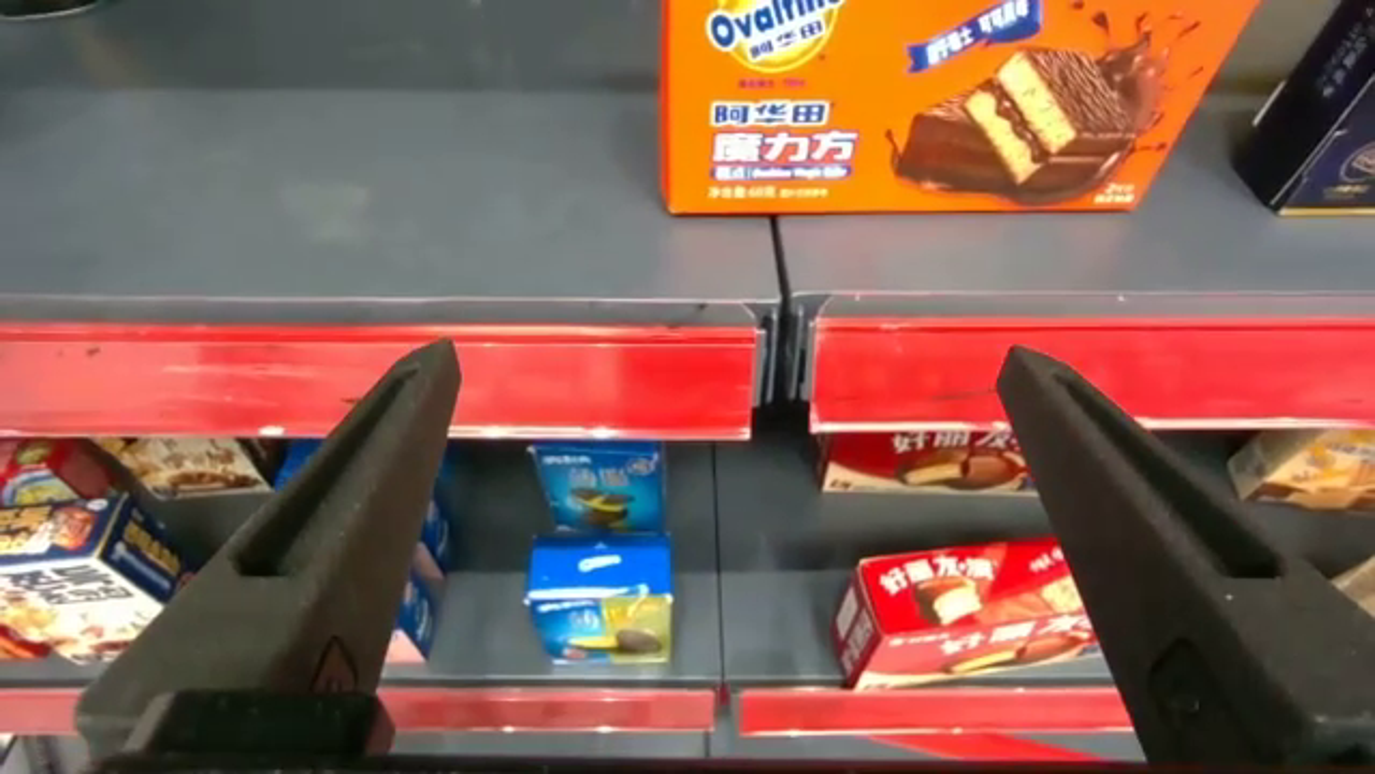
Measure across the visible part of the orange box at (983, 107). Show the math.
True size ~ 17.3 cm
Endpoints: (660, 107), (1195, 107)
Size in the image = 1195 - 660 = 535 px
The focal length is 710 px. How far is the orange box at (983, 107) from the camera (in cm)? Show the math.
Depth = focal length * true size / size in the image = 710 * 17.3 / 535 = 23.0 cm
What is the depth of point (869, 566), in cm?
50.1
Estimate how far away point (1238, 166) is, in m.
0.278
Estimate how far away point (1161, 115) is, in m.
0.228
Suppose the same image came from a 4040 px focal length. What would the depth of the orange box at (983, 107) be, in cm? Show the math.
Depth = focal length * true size / size in the image = 4040 * 17.3 / 535 = 130.6 cm
